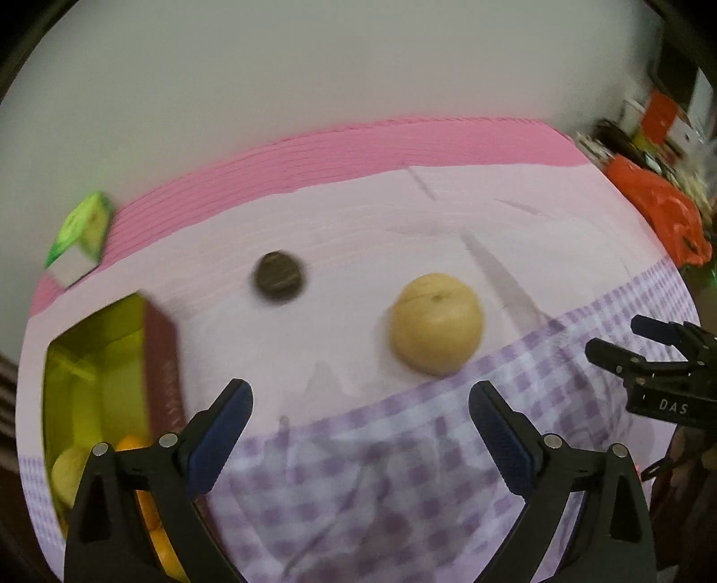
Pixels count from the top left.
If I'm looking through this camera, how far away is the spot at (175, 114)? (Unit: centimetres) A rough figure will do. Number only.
24
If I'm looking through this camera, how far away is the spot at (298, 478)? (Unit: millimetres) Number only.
144
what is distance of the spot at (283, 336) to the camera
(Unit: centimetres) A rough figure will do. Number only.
20
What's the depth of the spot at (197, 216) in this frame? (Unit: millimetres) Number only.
270
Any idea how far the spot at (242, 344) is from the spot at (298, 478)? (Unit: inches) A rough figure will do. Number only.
4
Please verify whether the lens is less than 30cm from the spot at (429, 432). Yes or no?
Yes
